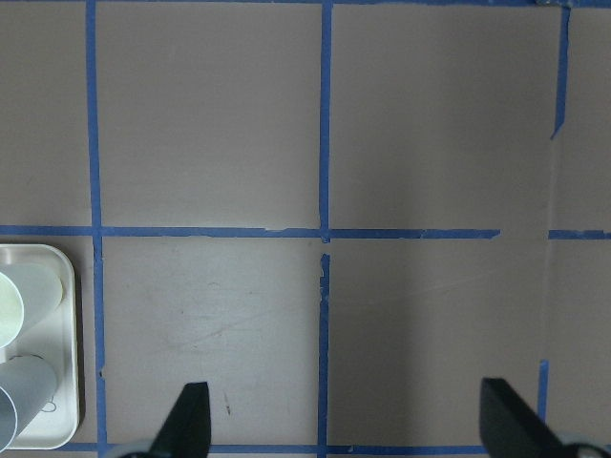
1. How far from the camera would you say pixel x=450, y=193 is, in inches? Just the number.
18.2
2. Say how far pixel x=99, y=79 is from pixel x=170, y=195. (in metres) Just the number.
0.135
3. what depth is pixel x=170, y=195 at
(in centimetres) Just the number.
46.1
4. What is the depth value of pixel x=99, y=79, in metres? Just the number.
0.449
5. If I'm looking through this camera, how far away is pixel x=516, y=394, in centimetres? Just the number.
13.1
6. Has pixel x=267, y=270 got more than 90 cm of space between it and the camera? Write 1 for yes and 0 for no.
0
